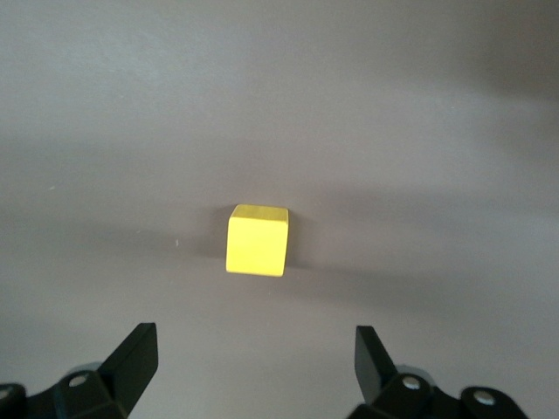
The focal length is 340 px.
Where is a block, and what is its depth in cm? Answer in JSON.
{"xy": [256, 239], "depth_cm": 28.4}
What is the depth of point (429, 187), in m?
0.318
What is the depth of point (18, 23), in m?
0.292
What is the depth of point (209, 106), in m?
0.305
